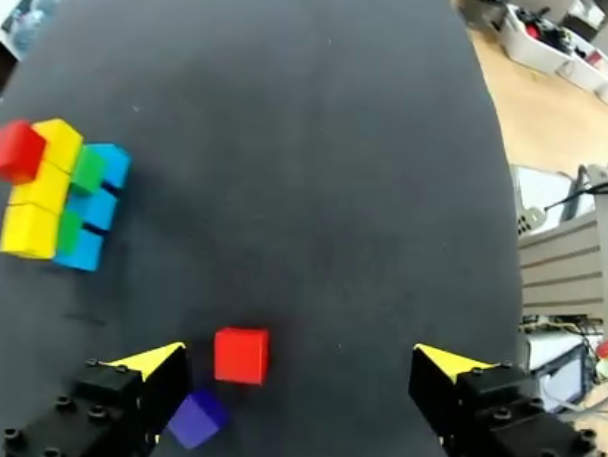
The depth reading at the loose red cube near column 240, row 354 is 173 mm.
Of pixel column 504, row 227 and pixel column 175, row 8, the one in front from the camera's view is pixel column 504, row 227.
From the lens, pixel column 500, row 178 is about 237 mm away.
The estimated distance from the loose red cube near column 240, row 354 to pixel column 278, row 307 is 47 mm.
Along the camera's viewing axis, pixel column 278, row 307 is 210 mm out.
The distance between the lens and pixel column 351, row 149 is 241 mm.
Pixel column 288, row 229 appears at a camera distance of 224 mm.
